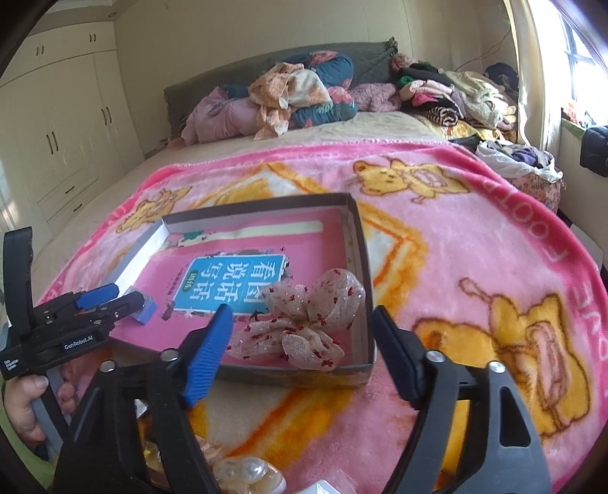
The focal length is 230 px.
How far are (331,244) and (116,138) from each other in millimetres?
2937

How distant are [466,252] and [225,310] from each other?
25.1 centimetres

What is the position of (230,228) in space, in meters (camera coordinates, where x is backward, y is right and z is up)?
(-0.331, -0.105, 0.031)

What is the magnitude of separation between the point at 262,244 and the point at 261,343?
15.2 cm

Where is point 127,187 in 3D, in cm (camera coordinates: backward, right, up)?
(-89.4, -87.1, 31.0)

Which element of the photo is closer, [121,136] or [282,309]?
[282,309]

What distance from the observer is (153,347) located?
18.2cm

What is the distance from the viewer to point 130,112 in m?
1.90

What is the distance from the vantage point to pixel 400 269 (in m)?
0.22

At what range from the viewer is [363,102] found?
1.25 meters

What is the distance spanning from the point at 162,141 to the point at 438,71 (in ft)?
9.26

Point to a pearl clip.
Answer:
(247, 471)

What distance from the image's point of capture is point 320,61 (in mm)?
992

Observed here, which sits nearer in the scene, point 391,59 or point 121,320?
point 121,320

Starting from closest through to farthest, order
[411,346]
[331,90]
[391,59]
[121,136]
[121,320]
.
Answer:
[411,346] → [121,320] → [331,90] → [391,59] → [121,136]

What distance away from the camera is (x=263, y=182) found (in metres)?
0.46

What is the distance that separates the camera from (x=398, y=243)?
9.79 inches

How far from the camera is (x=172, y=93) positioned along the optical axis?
1.65 meters
